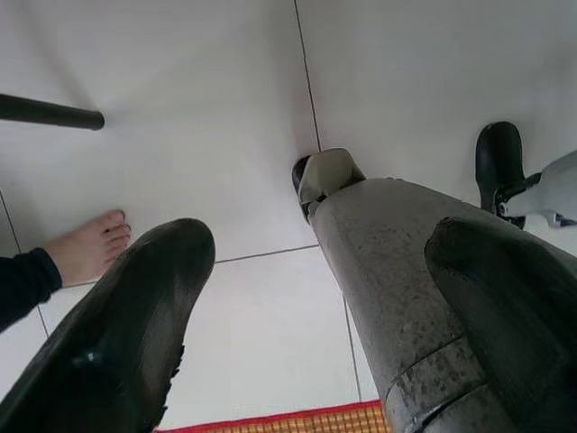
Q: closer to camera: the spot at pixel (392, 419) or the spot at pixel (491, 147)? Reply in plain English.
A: Of the spot at pixel (491, 147) and the spot at pixel (392, 419), the one nearer the lens is the spot at pixel (392, 419).
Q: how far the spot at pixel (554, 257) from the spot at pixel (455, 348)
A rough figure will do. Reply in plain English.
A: The spot at pixel (455, 348) lies at a distance from the spot at pixel (554, 257) of about 0.04 m.
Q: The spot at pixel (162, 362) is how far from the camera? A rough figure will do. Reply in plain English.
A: The range from the camera to the spot at pixel (162, 362) is 0.07 m.
